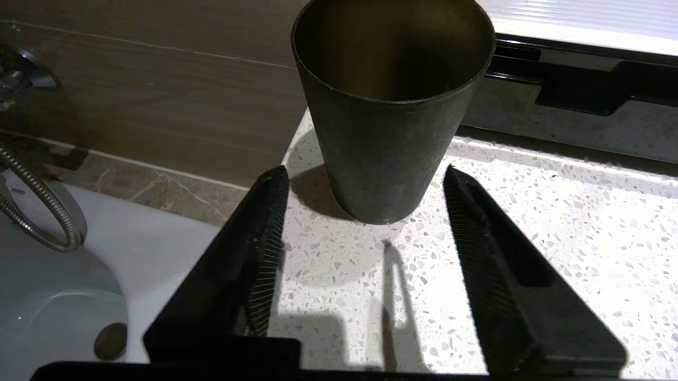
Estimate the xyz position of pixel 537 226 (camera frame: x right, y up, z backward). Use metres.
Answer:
(0.121, -0.020, -0.207)

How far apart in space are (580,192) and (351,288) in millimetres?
159

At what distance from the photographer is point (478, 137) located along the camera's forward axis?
0.791ft

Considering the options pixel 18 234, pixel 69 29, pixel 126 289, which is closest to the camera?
pixel 69 29

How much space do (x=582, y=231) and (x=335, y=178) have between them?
153mm

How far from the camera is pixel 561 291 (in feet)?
0.253

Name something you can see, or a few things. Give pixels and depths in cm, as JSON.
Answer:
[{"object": "black cup", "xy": [389, 121], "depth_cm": 11.9}]

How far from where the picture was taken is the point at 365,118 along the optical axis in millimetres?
120

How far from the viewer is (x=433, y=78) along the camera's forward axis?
0.160m

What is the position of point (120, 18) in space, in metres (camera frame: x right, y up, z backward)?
(-0.197, 0.158, -0.303)

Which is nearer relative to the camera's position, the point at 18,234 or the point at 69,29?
the point at 69,29

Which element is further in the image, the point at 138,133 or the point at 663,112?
the point at 138,133

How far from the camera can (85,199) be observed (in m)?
0.526

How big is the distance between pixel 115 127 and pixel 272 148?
272 millimetres

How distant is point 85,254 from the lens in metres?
0.515

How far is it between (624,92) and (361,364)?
0.675 feet

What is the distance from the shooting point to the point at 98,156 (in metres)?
0.620

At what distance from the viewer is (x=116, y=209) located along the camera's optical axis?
51.1 cm
